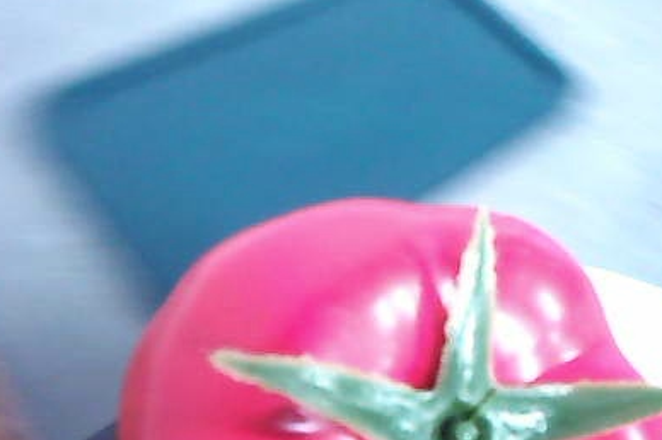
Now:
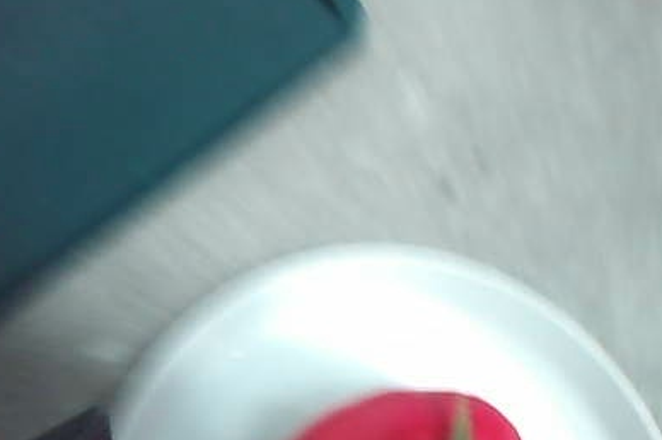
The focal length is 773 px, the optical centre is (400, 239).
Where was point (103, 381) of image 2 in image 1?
hidden
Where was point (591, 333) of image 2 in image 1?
out of view
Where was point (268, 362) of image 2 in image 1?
hidden
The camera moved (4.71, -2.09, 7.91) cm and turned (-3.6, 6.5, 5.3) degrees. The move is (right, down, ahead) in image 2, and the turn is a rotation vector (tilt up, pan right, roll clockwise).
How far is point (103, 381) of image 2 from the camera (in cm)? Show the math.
In image 1: hidden, so can't triangulate
Depth by eye ≈ 26.2 cm
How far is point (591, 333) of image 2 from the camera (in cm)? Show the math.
In image 1: out of view, so can't triangulate
Depth by eye ≈ 31.1 cm
